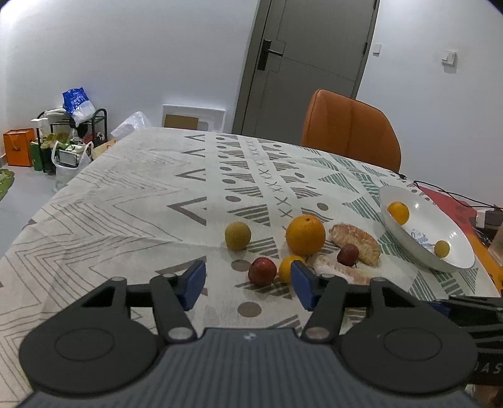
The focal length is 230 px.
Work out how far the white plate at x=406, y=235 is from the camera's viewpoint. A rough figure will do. 24 centimeters
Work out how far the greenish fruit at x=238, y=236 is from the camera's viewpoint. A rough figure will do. 21 centimeters
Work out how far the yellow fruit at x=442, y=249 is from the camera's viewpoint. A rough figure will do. 26 centimeters
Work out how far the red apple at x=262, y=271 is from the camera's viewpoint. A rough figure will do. 18 centimeters
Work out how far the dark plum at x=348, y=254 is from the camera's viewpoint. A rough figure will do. 22 centimeters
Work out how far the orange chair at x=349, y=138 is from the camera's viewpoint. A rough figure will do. 80 centimeters
